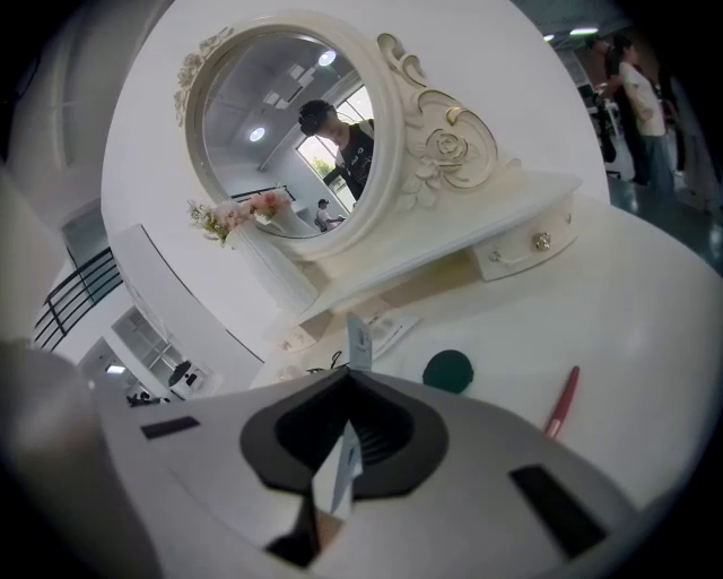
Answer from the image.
Locate the green disc and estimate the distance from the camera (m). If it isn't there, say "none".

(447, 370), 0.159 metres

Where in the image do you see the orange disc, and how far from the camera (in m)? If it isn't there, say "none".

none

Is the spot at pixel (409, 191) out past 0.5 metres from the camera? (Y/N)

N

distance the spot at pixel (406, 296) and the spot at pixel (340, 337)

0.169 metres

